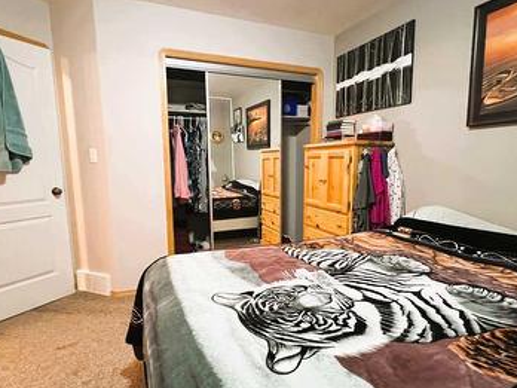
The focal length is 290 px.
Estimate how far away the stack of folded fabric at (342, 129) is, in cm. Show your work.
Edges: (325, 129), (356, 128)
Physical size ≈ 27.7 cm
Size in pixels = √((356 - 325)² + (129 - 128)²) = 31 px
Depth = focal length · physical size / size in pixels = 290 · 27.7 / 31 = 259.1 cm
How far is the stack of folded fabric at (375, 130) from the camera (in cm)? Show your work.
Edges: (357, 134), (393, 134)
Physical size ≈ 29.6 cm
Size in pixels = 393 - 357 = 36 px
Depth = focal length · physical size / size in pixels = 290 · 29.6 / 36 = 238.4 cm
